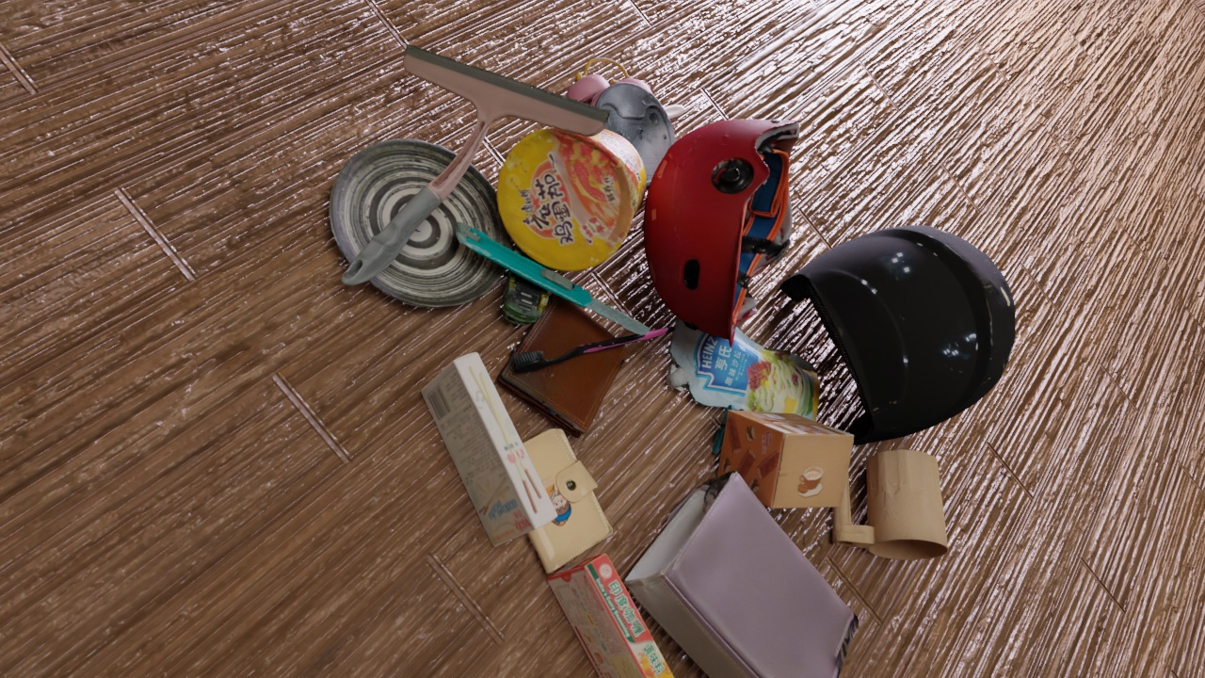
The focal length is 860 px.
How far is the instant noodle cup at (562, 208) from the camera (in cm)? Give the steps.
Edges: (496, 197), (643, 197)
Real size ≈ 14.7 cm
Size in the image = 643 − 496 = 147 px
Depth = focal length × real size ÷ size in the image = 860 × 14.7 ÷ 147 = 86.0 cm
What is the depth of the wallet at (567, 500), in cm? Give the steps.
Edges: (528, 439), (582, 554)
Real size ≈ 11.7 cm
Size in the image = √((582 − 528)² + (554 − 439)²) = 127 px
Depth = focal length × real size ÷ size in the image = 860 × 11.7 ÷ 127 = 79.2 cm
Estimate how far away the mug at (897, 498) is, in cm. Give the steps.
Edges: (832, 515), (944, 515)
Real size ≈ 12.5 cm
Size in the image = 944 − 832 = 112 px
Depth = focal length × real size ÷ size in the image = 860 × 12.5 ÷ 112 = 96.0 cm
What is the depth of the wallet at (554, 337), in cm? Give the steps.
Edges: (598, 322), (537, 409)
Real size ≈ 10.4 cm
Size in the image = √((598 − 537)² + (409 − 322)²) = 106 px
Depth = focal length × real size ÷ size in the image = 860 × 10.4 ÷ 106 = 84.4 cm
